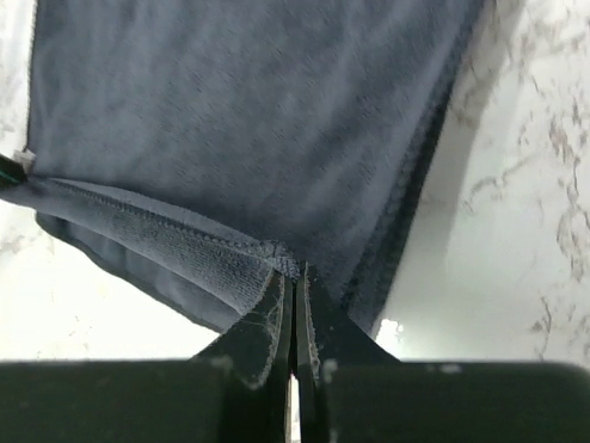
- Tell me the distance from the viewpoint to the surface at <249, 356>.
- The surface at <249, 356> sits about 81 mm away.
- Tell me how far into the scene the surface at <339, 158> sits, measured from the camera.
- Approximately 186 mm.
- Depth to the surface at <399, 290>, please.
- Its depth is about 176 mm.
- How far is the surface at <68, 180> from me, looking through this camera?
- Depth: 284 mm.
